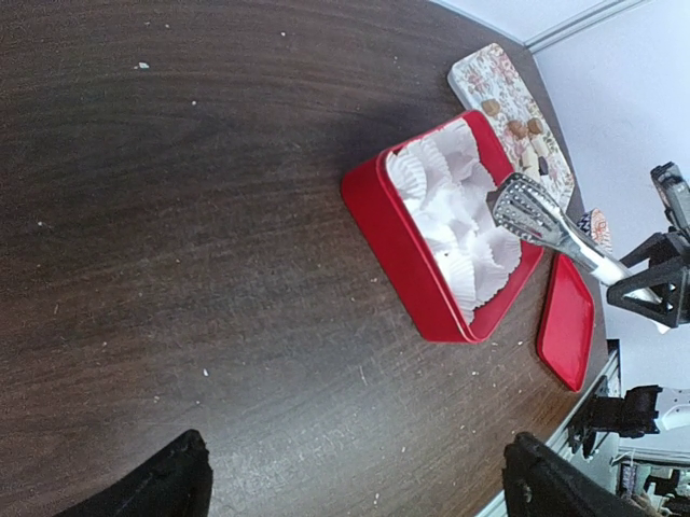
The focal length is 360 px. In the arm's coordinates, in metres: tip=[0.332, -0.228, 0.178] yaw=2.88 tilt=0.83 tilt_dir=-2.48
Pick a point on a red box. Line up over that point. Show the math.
Red box: at (382, 215)
Going straight down, the gripper lands at: (223, 386)
Offset right in the picture ≈ 0.107 m
Offset up in the picture ≈ 0.132 m
Picture right, in the arm's axes = (cos(yaw), sin(yaw)) = (cos(2.88), sin(2.88)) = (-0.966, 0.259)
Picture up, in the arm's axes = (-sin(yaw), cos(yaw)) = (-0.259, -0.966)
Move = offset right * picture right + offset up * picture up = 0.107 * (-0.966, 0.259) + 0.132 * (-0.259, -0.966) = (-0.138, -0.100) m
New position = tip + move = (0.332, -0.228) + (-0.138, -0.100) = (0.194, -0.328) m
Distance to move = sqrt((-0.138)^2 + (-0.100)^2) = 0.170 m
Lined up already (within 0.02 m)? 0.170 >= 0.02, so no
